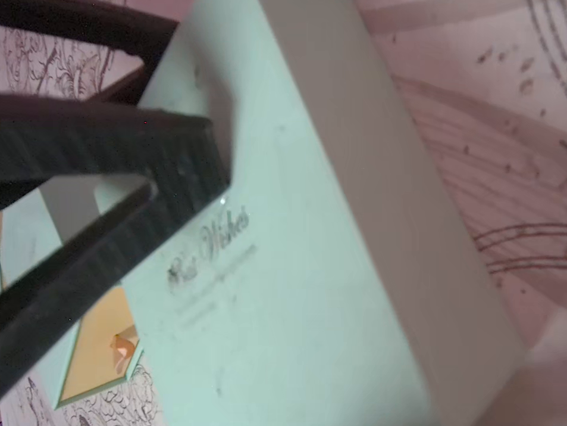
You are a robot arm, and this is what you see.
The estimated depth of the jewelry box located at (285, 258) from the camera is 7.6 centimetres.
The estimated depth of the spot at (317, 221) from the camera is 6.9 centimetres.
The estimated depth of the spot at (539, 270) from the camera is 7.2 centimetres.
The estimated depth of the spot at (141, 207) from the camera is 8.3 centimetres.
The estimated depth of the spot at (226, 266) from the camera is 9.1 centimetres.
The estimated depth of the spot at (52, 289) from the camera is 8.3 centimetres.
Relative to the camera, the spot at (228, 313) sits at a depth of 9.2 centimetres.
